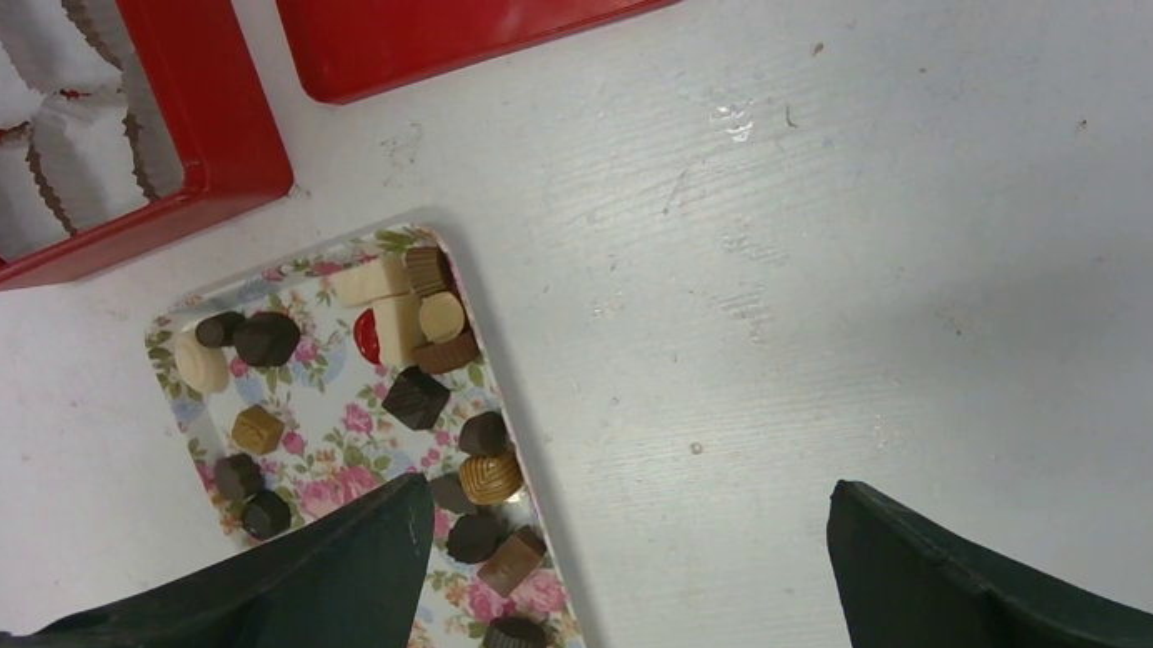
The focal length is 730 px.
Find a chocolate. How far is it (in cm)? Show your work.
Pixel: (415, 400)
Edge pixels: (392, 383), (439, 415)
Size in the image = sqrt((439 - 392)^2 + (415 - 383)^2) = 57 px
Physical size ≈ 2.9 cm
Distance from the camera = focal length * physical size / size in the image = 730 * 2.9 / 57 = 37.1 cm
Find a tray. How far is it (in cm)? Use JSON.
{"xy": [345, 448], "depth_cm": 41.0}
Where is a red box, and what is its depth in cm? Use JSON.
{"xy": [189, 42], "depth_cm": 32.6}
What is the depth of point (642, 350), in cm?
35.1
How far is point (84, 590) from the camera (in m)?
0.517
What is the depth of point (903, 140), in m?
0.294
